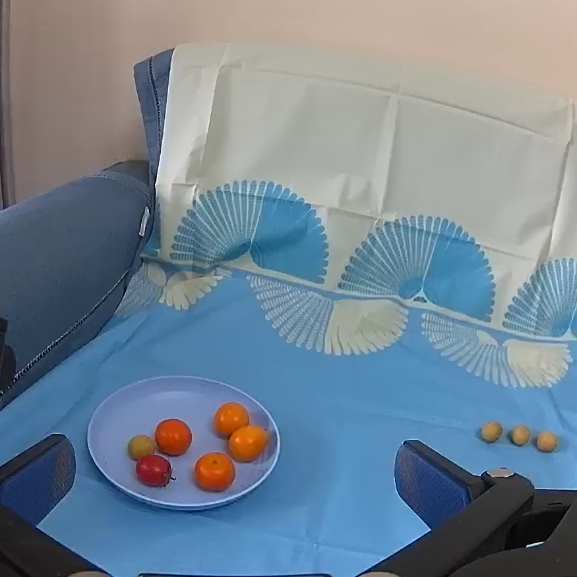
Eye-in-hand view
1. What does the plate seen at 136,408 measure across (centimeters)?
19.2cm or so.
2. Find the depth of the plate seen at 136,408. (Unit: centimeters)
Depth: 52.7cm.
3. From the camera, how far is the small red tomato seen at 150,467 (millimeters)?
Estimated at 438mm.
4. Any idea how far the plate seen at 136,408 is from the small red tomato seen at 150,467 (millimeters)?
The distance is about 103mm.
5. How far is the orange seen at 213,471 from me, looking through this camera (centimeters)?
Depth: 43.8cm.
